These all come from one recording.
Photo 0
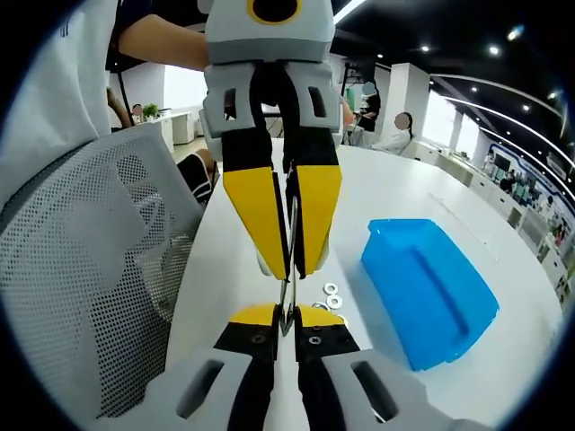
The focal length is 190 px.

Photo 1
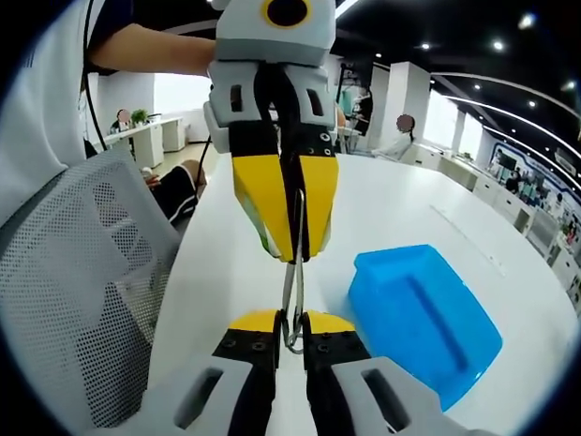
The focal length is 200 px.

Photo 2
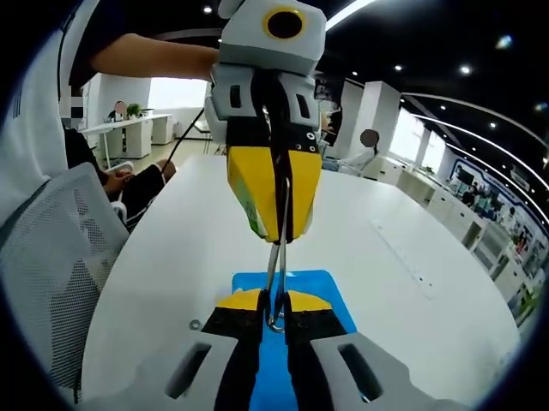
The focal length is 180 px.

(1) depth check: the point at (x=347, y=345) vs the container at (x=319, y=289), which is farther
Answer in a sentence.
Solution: The container at (x=319, y=289) is further.
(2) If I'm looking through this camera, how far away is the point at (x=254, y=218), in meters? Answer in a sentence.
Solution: The point at (x=254, y=218) sits about 0.091 m away.
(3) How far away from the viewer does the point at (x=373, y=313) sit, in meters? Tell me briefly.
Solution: About 0.217 m from the camera.
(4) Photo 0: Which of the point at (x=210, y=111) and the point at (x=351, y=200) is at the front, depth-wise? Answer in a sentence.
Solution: The point at (x=210, y=111) is closer.
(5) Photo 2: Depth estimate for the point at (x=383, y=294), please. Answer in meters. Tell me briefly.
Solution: Looks like 0.252 m.
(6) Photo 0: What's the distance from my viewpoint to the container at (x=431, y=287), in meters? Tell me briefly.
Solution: Looks like 0.177 m.
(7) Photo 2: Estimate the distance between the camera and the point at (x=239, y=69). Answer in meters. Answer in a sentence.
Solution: The depth is 0.103 m.
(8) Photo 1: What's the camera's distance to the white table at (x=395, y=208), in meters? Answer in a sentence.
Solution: I'd estimate 0.399 m.
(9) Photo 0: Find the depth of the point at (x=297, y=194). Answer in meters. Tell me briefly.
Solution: Depth: 0.079 m.
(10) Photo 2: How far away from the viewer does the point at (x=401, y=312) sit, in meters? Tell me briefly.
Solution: About 0.218 m.
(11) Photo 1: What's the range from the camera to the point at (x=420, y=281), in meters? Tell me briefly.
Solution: Approximately 0.206 m.
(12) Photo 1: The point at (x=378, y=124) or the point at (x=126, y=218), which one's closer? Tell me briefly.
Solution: The point at (x=126, y=218), by the look of it.
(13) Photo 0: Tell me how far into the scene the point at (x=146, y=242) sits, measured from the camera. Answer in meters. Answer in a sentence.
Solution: It's roughly 0.179 m from the lens.
